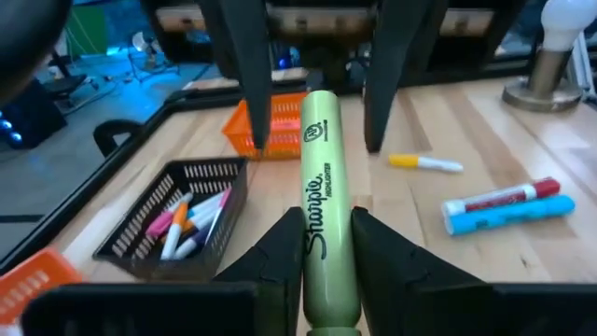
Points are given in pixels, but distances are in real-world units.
1. how far the spot at pixel 471,141 from the spot at pixel 76,46
5.613 metres.
2. Camera-to-spot at pixel 269,254 range?
0.070 metres.
3. Is the spot at pixel 130,57 less than 3 metres from the camera? Return a boolean.
False
4. Give the range difference of the spot at pixel 161,77 relative to the spot at pixel 471,141.
3.443 metres.
5. Using depth, how far is the spot at pixel 415,205 from the spot at pixel 161,77?
4.185 metres.
6. Can you tell if the spot at pixel 415,205 is more than 0.6 metres away from the camera? Return a boolean.
False
